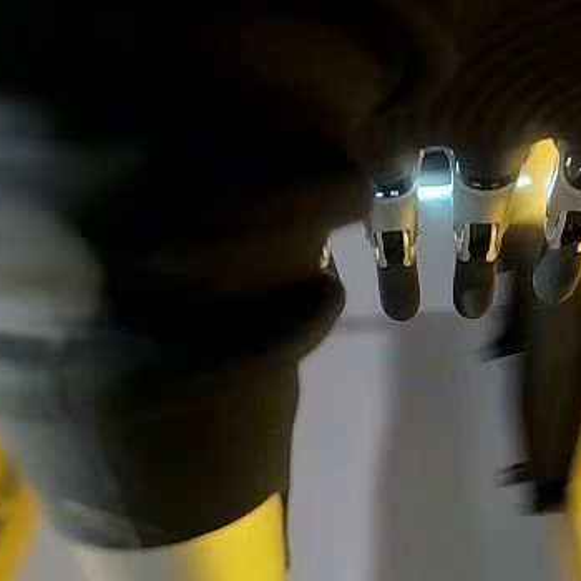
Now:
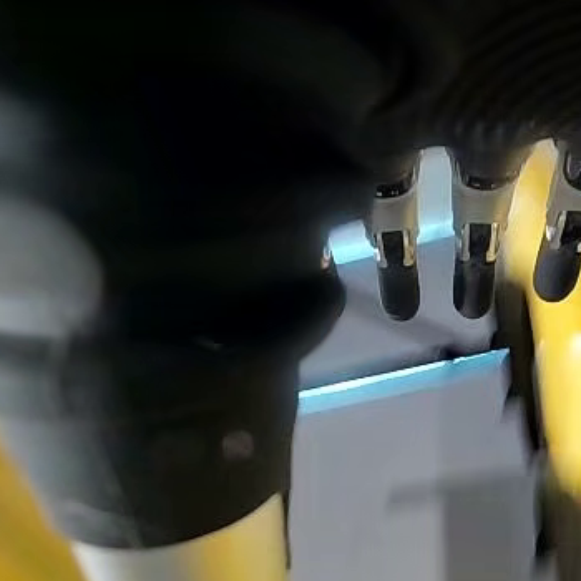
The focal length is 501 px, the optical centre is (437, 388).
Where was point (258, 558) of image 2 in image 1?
on the gripper
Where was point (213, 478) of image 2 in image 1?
on the gripper
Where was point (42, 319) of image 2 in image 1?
on the gripper
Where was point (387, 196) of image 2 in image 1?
on the gripper
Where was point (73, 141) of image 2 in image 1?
on the gripper
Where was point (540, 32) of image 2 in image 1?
on the gripper
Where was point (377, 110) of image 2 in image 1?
on the gripper
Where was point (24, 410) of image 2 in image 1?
on the gripper
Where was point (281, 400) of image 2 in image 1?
on the gripper
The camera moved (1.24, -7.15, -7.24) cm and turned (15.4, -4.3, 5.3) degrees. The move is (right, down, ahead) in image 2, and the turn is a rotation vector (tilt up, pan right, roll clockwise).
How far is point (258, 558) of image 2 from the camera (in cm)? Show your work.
Same point in image 1: it moves with the camera, so can't triangulate
Depth by eye ≈ 9.2 cm
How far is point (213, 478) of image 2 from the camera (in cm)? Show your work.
Same point in image 1: it moves with the camera, so can't triangulate
Depth by eye ≈ 7.5 cm
